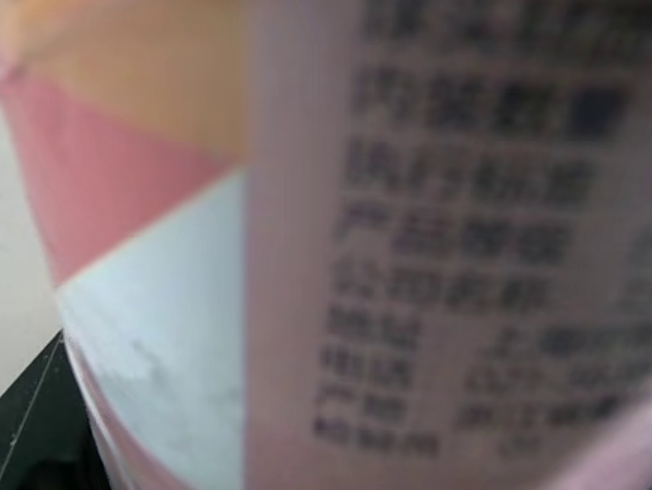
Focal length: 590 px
distance from camera to the point at (236, 120): 1.9in
distance from camera to the point at (481, 424): 2.2in
depth to the point at (56, 376): 2.6in
camera-to-point at (365, 5) distance: 1.8in
